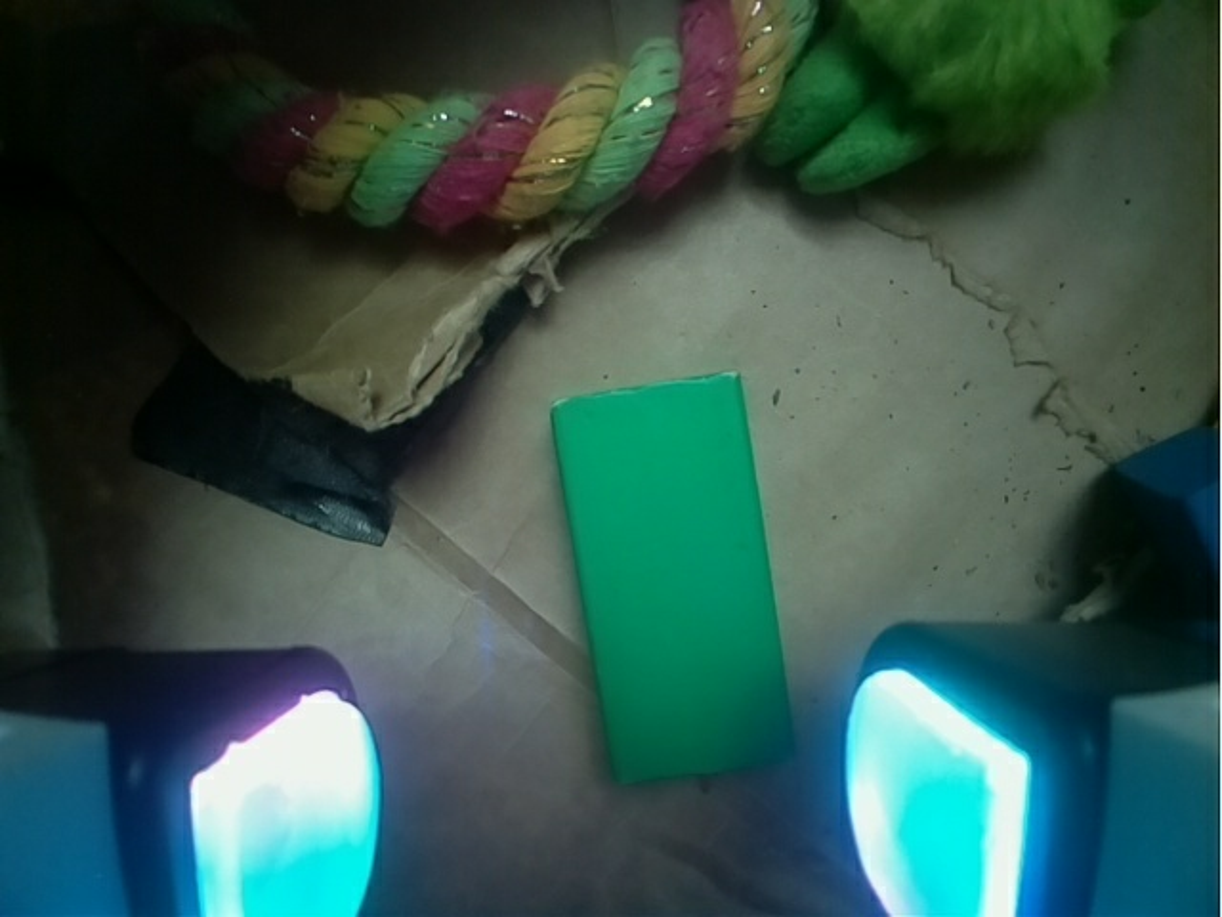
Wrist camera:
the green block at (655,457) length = 8.1 cm
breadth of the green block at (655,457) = 3.9 cm
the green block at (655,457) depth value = 12.9 cm
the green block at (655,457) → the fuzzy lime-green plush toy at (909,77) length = 8.5 cm
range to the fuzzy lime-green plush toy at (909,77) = 11.0 cm
